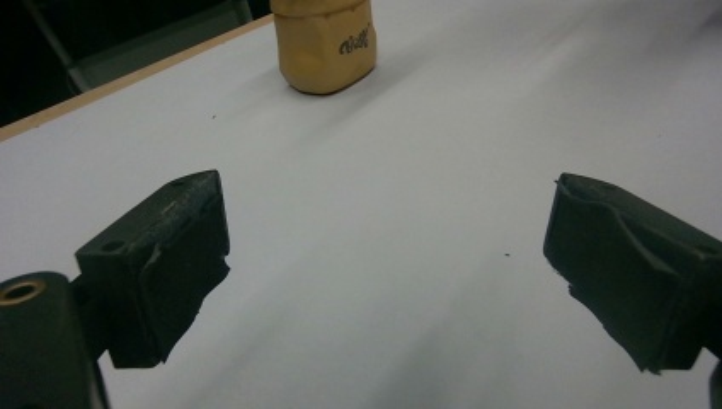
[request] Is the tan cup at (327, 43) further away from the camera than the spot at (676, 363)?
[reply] Yes.
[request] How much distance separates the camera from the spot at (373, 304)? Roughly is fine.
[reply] ~6 inches.
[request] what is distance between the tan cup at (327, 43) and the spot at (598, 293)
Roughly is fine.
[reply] ~10 inches.
